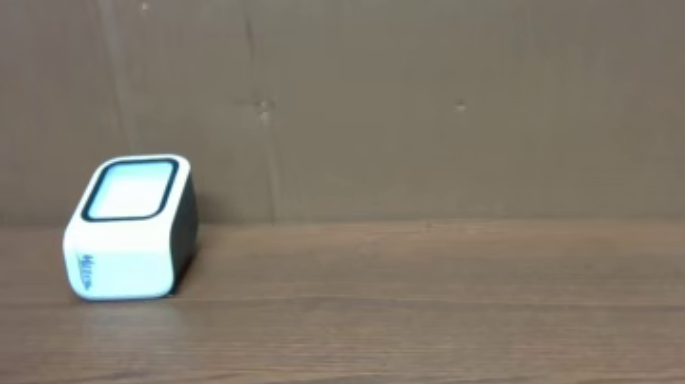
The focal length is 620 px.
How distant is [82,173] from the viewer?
26.90 inches

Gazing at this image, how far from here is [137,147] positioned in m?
0.661

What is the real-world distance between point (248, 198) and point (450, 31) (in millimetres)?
266

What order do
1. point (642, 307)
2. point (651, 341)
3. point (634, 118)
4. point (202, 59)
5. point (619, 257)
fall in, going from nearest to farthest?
point (651, 341) < point (642, 307) < point (619, 257) < point (634, 118) < point (202, 59)

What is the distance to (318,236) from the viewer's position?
2.027 ft

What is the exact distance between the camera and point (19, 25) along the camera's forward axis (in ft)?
2.084

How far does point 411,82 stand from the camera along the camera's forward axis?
590 mm

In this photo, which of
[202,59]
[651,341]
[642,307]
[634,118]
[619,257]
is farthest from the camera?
[202,59]

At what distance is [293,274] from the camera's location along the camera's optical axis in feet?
1.781

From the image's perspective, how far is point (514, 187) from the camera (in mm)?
609

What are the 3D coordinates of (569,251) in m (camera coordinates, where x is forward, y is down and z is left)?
(0.543, 0.054, -0.206)

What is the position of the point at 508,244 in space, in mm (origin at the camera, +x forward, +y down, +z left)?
(566, 49, -156)

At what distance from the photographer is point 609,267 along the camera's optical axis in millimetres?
511

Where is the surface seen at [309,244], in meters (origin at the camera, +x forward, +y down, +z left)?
(0.600, 0.051, 0.031)

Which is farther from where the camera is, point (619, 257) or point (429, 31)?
point (429, 31)

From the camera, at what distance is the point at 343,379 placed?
40.0cm

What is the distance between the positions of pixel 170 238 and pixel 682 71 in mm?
471

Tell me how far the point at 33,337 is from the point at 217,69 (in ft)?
0.957

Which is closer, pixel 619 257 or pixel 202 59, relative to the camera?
pixel 619 257

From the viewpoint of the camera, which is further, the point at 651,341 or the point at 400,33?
the point at 400,33

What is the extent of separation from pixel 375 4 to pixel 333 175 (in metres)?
0.171

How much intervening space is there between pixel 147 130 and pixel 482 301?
0.385 meters

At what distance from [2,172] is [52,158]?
0.065 m
